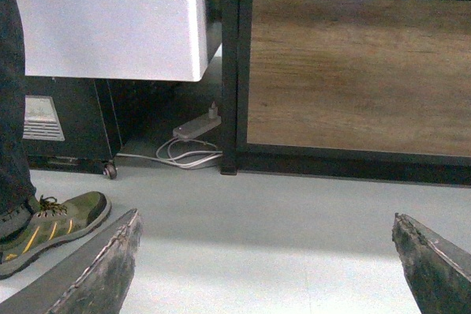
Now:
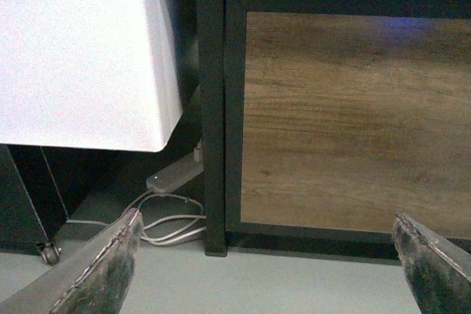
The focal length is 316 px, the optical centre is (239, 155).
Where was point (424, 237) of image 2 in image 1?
on the gripper
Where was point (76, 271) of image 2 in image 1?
on the gripper
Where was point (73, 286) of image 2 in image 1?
on the gripper
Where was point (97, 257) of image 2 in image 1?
on the gripper
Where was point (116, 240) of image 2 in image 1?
on the gripper
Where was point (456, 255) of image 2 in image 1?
on the gripper
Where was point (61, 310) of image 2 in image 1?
on the gripper
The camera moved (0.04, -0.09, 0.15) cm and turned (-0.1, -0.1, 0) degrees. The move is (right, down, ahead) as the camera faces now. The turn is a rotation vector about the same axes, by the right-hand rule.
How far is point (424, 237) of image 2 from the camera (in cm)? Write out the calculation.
Match in image 1: it moves with the camera, so can't triangulate
Estimated depth ≈ 8.4 cm
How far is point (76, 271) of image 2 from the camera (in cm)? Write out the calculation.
Match in image 1: it moves with the camera, so can't triangulate
Estimated depth ≈ 6.9 cm
